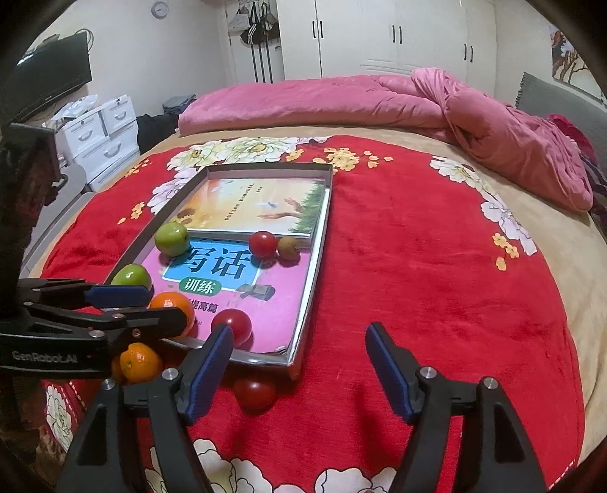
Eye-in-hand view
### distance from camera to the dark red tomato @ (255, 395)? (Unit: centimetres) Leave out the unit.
14.1

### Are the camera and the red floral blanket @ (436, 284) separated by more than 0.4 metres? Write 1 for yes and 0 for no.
0

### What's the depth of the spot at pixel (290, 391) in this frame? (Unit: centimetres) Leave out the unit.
15.2

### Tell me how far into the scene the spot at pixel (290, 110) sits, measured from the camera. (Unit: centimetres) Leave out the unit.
58.5

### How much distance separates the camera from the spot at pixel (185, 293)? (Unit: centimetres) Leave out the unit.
21.6

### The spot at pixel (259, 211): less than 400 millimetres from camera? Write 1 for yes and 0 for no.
1

